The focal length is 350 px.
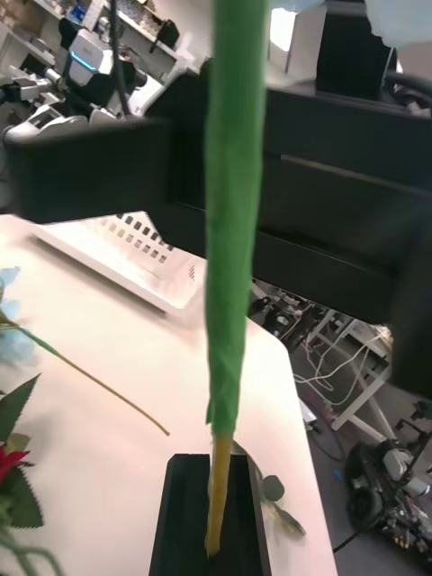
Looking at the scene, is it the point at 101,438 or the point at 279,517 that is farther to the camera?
the point at 279,517

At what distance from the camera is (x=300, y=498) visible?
1.681 ft

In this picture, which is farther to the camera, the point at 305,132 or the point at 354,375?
the point at 354,375

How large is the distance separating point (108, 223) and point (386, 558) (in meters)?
2.077

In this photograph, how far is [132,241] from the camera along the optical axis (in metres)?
0.903

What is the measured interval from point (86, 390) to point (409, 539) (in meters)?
2.218

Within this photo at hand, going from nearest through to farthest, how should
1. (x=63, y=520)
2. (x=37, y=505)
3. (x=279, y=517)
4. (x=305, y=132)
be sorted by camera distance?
(x=305, y=132), (x=37, y=505), (x=63, y=520), (x=279, y=517)

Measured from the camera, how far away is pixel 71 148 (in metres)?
0.088

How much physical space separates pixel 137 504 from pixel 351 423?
297.1 centimetres

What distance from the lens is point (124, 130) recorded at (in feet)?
0.315

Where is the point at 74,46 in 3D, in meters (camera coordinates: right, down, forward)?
(-0.745, -1.295, 1.863)

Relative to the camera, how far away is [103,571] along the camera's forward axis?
0.281 metres

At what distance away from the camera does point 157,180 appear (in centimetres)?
11.1

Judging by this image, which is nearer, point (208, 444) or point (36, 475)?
point (36, 475)

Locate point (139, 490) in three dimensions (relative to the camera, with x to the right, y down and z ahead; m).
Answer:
(-0.076, 0.210, 0.361)

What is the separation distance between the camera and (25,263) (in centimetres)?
58.1

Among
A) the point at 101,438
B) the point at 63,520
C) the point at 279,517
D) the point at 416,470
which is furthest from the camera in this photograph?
the point at 416,470

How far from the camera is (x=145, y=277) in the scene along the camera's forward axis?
837 millimetres

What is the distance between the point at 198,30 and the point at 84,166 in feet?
20.948

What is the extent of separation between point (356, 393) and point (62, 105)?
3288mm

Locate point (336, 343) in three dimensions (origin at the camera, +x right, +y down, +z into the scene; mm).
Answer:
(1467, 662, 4229)

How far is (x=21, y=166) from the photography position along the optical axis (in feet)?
0.274

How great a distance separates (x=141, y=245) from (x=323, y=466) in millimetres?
1945
